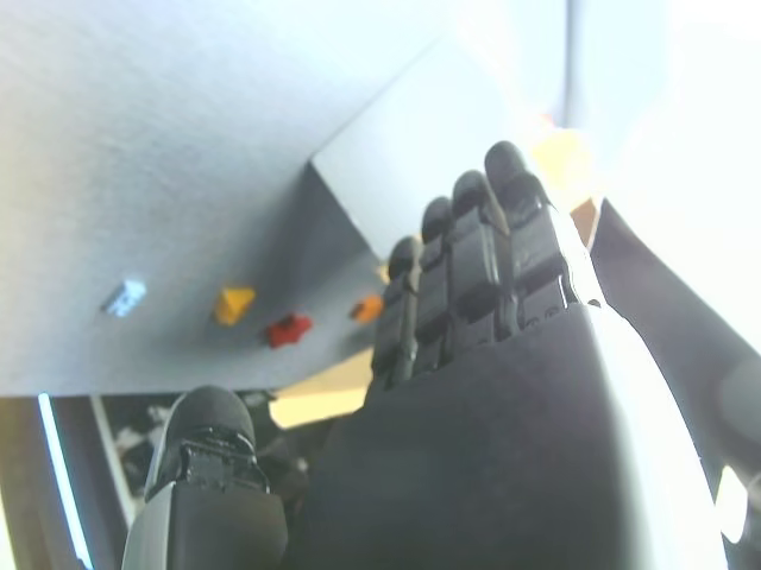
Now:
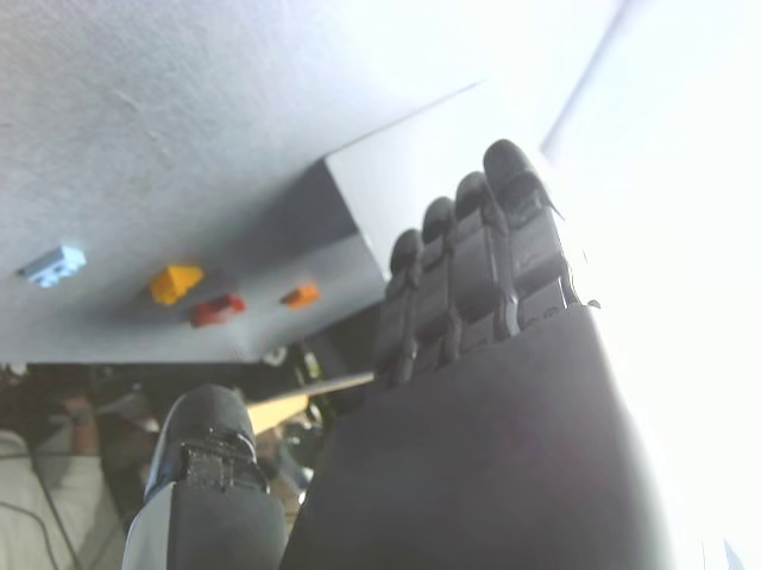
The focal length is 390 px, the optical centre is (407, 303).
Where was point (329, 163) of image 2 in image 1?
[316, 164]
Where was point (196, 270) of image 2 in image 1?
[249, 290]
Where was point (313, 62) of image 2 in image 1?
[249, 70]
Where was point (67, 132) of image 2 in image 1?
[82, 180]
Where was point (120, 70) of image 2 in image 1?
[97, 120]
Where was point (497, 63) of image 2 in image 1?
[447, 17]
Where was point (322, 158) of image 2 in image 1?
[309, 159]
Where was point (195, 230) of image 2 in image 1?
[228, 252]
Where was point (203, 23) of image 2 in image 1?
[139, 63]
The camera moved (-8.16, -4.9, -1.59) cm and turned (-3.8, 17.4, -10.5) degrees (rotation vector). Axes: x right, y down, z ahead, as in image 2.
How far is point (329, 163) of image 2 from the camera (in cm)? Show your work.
Same point in image 1: (316, 164)
Lens distortion: small
With the camera's turn undone = (316, 164) rotated by (3.8, -17.4, 10.5) degrees = (208, 87)
Shift in x = 208 - 329 = -121 px
Pixels from centre = 208 - 407 = -199 px
Depth = (focal length * move right - pixels from centre * move ahead) / shift = (390 * (-8.16) - (-199) * (-1.59)) / (-121) = (-3182.4 - 316.41) / (-121) = -3498.81 / (-121) = 28.9 cm
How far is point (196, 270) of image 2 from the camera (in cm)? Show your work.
Same point in image 1: (249, 290)
Lens distortion: small
With the camera's turn undone = (249, 290) rotated by (3.8, -17.4, 10.5) degrees = (94, 212)
Shift in x = 94 - 196 = -102 px
Pixels from centre = 94 - 407 = -313 px
Depth = (focal length * move right - pixels from centre * move ahead) / shift = (390 * (-8.16) - (-313) * (-1.59)) / (-102) = (-3182.4 - 497.67) / (-102) = -3680.07 / (-102) = 36.1 cm
